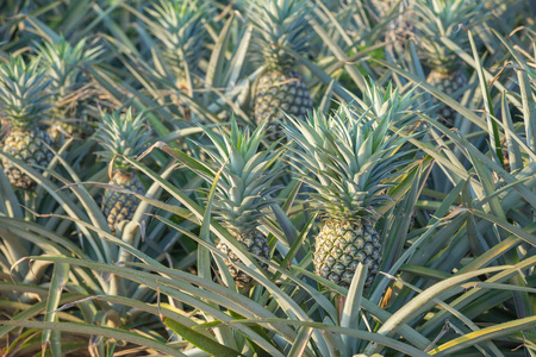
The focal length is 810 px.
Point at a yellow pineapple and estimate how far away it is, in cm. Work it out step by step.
Position in the image: (123, 176)
Endpoints: (114, 233), (124, 113)
Span in pixels = sqrt((124 - 114)^2 + (233 - 113)^2) = 120 px
Physical span: about 25.3 cm
Distance from the camera = focal length * physical span / span in pixels = 810 * 25.3 / 120 = 170.8 cm
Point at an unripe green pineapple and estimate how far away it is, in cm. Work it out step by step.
Position in the image: (349, 180)
Endpoints: (340, 285), (356, 99)
Span in pixels = sqrt((356 - 340)^2 + (285 - 99)^2) = 187 px
Physical span: about 30.6 cm
Distance from the camera = focal length * physical span / span in pixels = 810 * 30.6 / 187 = 132.5 cm
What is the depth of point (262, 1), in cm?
191.4
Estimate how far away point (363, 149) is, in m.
1.289
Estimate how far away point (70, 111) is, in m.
2.105
